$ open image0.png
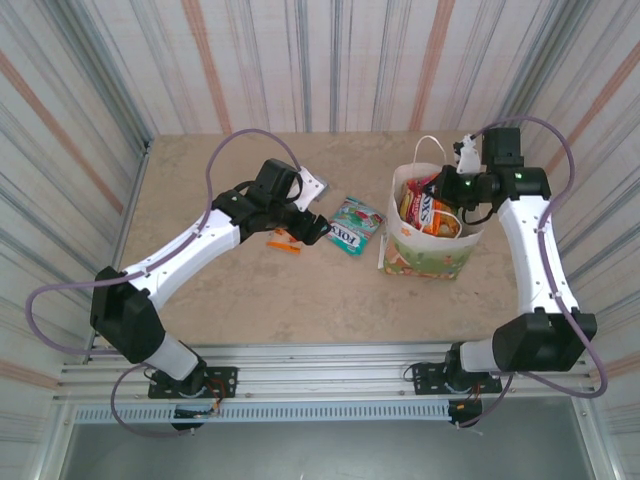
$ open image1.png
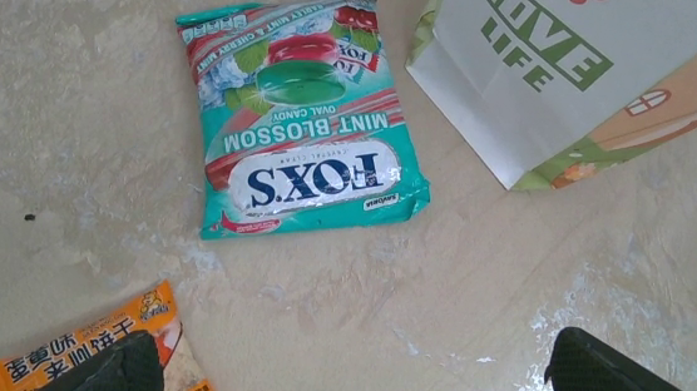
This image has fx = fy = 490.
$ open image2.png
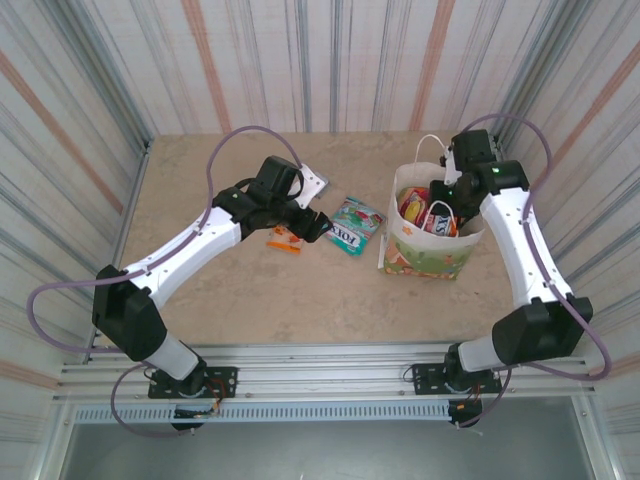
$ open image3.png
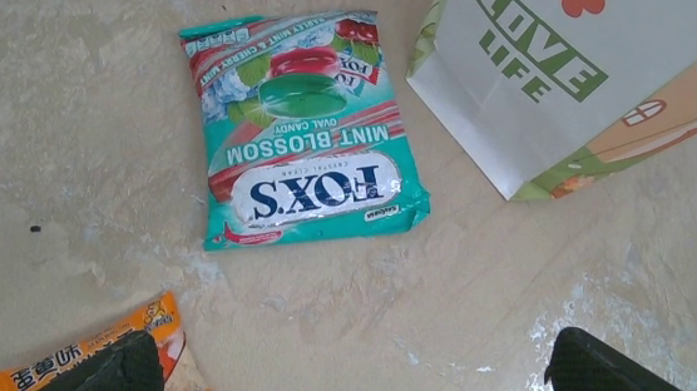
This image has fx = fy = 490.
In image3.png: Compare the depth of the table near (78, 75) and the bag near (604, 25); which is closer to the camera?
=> The bag
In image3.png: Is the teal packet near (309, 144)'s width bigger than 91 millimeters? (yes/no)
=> Yes
